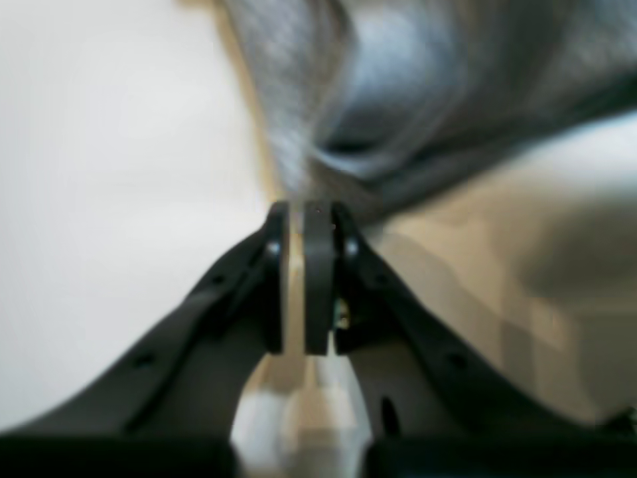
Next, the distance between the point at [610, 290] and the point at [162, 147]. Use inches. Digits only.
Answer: 7.9
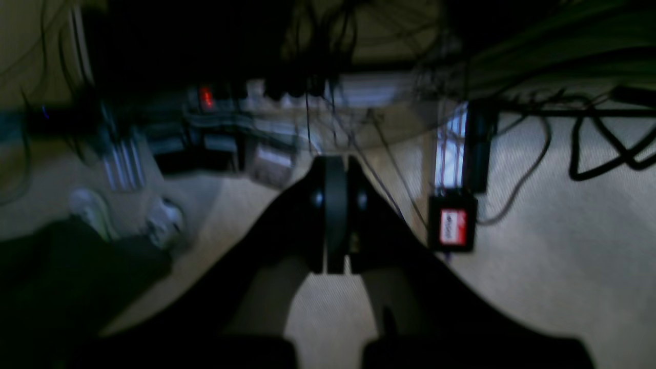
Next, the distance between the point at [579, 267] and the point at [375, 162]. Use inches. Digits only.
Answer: 17.5
